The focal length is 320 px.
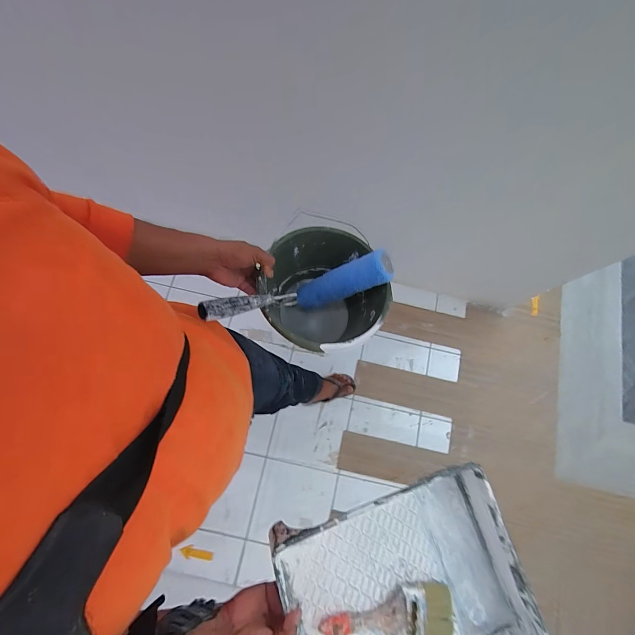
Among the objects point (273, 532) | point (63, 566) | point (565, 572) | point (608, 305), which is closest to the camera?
point (63, 566)

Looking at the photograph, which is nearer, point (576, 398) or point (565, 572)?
point (565, 572)

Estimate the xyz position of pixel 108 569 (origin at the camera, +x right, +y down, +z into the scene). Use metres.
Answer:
(-0.126, 0.152, 0.190)

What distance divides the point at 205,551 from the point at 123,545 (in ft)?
4.139

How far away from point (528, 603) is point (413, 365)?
0.936 m

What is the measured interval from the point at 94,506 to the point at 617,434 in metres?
1.845

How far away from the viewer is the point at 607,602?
3.874 ft

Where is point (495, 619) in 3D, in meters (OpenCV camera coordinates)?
(0.299, 0.508, 0.530)

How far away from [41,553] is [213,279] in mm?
418

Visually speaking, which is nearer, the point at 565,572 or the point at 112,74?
the point at 112,74

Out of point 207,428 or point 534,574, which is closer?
point 207,428

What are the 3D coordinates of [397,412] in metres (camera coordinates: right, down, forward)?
(0.342, 0.405, 1.349)

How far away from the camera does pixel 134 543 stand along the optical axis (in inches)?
8.35

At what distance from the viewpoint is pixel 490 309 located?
56.93 inches

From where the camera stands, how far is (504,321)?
1445 mm

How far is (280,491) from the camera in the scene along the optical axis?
1.263 metres

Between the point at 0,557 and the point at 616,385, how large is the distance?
187.7 cm

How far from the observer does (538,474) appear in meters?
1.303

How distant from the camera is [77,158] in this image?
38.0 centimetres

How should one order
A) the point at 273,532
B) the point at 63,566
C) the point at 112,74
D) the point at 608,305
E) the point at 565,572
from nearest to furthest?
the point at 63,566 < the point at 112,74 < the point at 273,532 < the point at 565,572 < the point at 608,305

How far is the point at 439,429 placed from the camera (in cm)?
133.2

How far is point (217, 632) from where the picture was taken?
40.9cm

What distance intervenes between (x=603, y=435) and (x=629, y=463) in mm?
138
